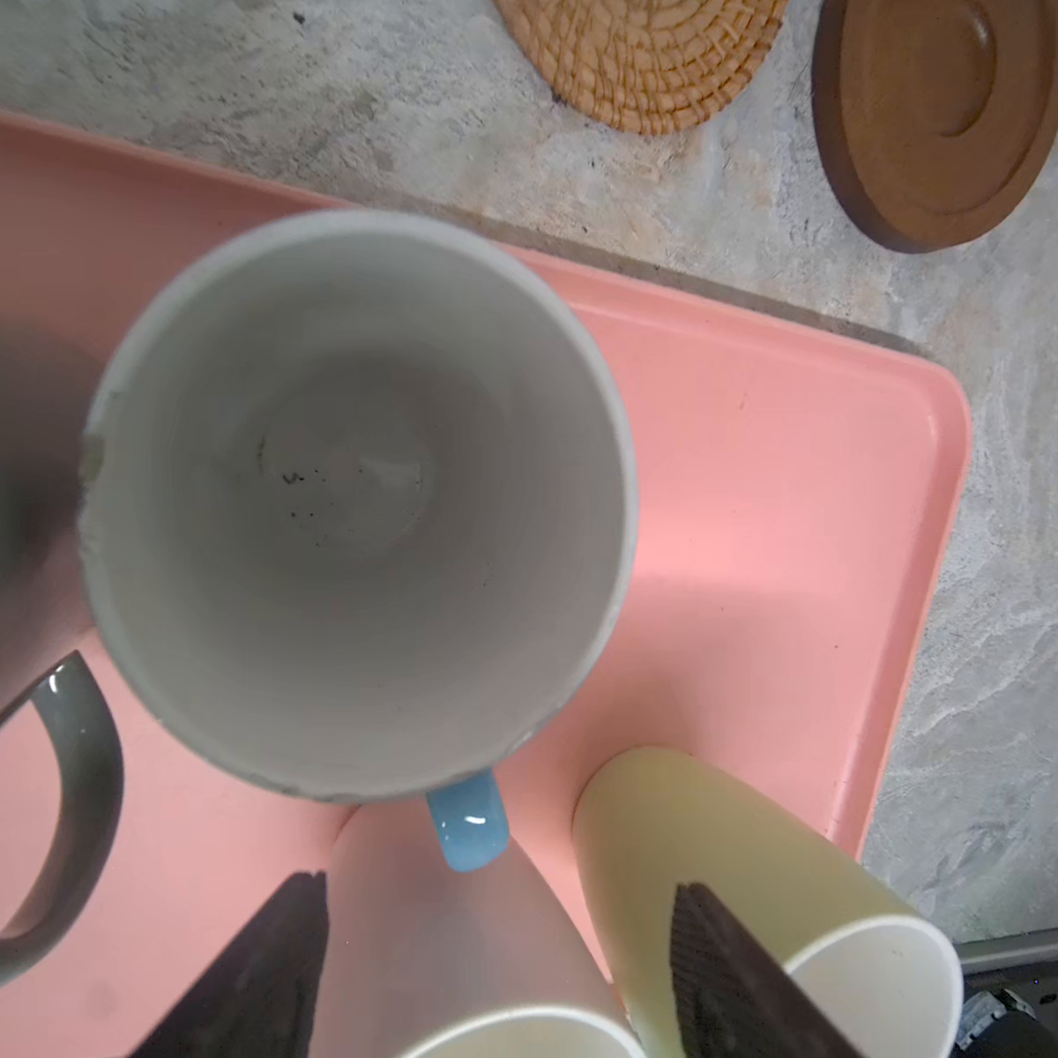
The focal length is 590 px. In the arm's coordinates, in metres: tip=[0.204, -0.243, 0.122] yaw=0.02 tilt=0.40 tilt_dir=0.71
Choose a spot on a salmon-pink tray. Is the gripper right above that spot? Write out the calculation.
Salmon-pink tray: at (801, 435)
Spot straight below the gripper: (451, 803)
Offset right in the image: about 0.162 m
Offset up in the image: about 0.066 m
Image right, in the arm's axes = (cos(yaw), sin(yaw)) = (cos(0.02), sin(0.02)) = (1.000, 0.020)
Image up, in the arm's axes = (-sin(yaw), cos(yaw)) = (-0.020, 1.000)
Move = offset right * image right + offset up * image up = 0.162 * (1.000, 0.020) + 0.066 * (-0.020, 1.000) = (0.161, 0.069) m
Goal = tip + move = (0.204, -0.243) + (0.161, 0.069) = (0.365, -0.174) m
Distance to move = sqrt(0.161^2 + 0.069^2) = 0.175 m
Lined up (within 0.02 m)? 0.175 >= 0.02, so no
